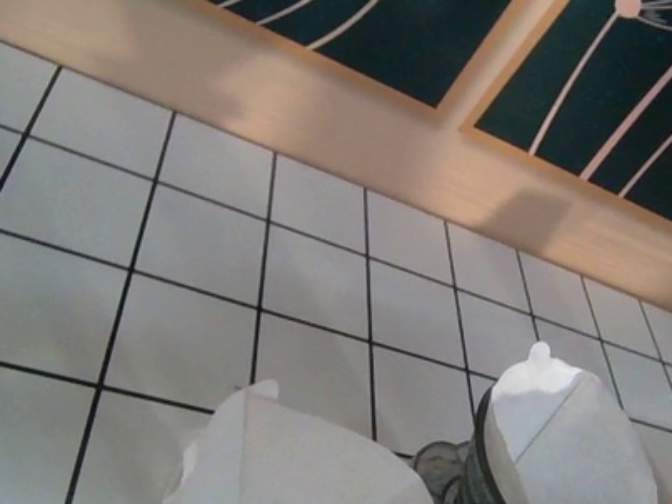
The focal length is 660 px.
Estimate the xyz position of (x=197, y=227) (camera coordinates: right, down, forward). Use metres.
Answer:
(-0.112, -0.019, 0.551)

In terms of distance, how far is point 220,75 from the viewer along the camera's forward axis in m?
0.608

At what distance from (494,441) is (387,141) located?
0.415m

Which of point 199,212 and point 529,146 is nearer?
point 199,212

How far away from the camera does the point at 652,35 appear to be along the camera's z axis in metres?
0.578

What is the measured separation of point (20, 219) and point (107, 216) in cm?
6.0

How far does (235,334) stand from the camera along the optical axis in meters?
0.497

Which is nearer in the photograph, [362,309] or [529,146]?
[362,309]

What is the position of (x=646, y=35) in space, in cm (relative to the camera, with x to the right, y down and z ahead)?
(27.5, -19.1, 57.8)

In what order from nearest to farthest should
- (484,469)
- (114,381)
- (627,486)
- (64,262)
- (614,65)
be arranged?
(484,469) → (627,486) → (114,381) → (64,262) → (614,65)

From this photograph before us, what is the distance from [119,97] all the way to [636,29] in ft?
1.504

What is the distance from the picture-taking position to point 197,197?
57.3 cm

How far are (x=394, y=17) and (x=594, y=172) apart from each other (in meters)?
0.275

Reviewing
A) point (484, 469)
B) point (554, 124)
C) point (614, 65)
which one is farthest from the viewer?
point (554, 124)

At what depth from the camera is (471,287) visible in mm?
669

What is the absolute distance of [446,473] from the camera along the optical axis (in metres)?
0.367

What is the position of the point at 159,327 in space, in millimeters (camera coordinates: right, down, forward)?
(-124, 54, 472)

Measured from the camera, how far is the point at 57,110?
563 millimetres

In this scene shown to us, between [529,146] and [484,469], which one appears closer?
[484,469]

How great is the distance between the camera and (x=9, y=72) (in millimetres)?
565

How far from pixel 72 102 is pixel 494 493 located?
0.472 metres

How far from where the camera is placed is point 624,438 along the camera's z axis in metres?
0.328

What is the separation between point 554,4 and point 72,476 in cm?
50.9
